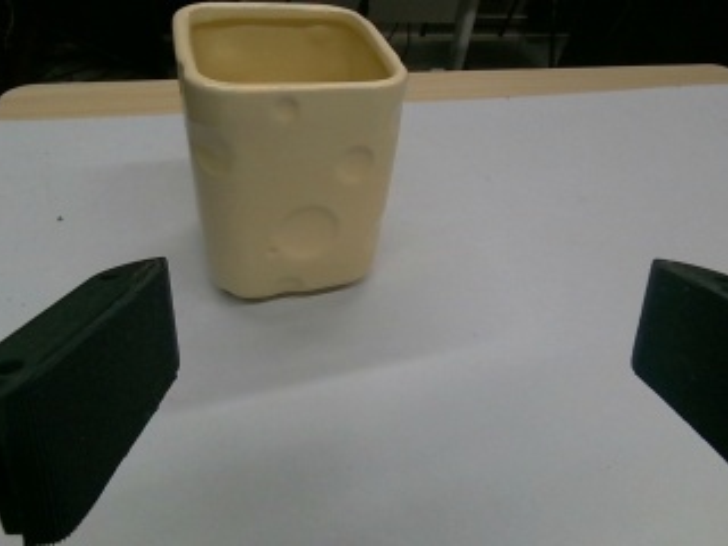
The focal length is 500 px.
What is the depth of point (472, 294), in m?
0.263
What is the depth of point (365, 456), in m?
0.195
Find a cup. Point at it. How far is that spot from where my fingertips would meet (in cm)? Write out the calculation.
Where the fingertips would meet: pixel (417, 282), depth: about 11.2 cm
Cup: pixel (290, 149), depth: about 17.8 cm
Forward = object depth - fingertip depth = 17.8 - 11.2 = 6.6 cm
Right of the fingertips: about -4.0 cm
Down from the fingertips: about -4.7 cm
Straight-line distance = sqrt(forward^2 + right^2 + down^2) = sqrt(6.6^2 + (-4.0)^2 + (-4.7)^2) = 9.0 cm
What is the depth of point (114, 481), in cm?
17.6
